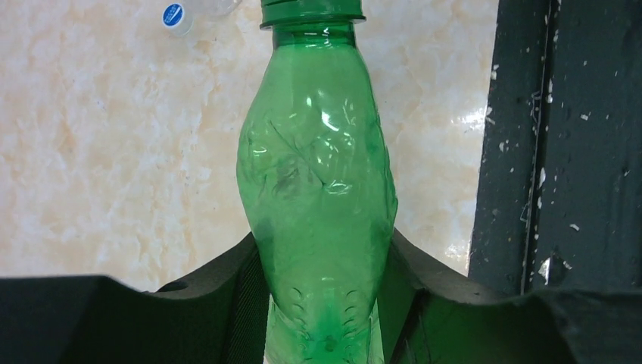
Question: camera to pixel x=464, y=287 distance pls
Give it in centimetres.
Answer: Approximately 7.6 cm.

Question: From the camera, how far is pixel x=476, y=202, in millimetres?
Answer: Approximately 248 mm.

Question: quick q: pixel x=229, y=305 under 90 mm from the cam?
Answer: Yes.

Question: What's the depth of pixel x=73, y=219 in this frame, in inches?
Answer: Approximately 14.4 in.

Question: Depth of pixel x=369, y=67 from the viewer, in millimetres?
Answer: Approximately 283 mm.

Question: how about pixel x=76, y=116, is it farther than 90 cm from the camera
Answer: No.

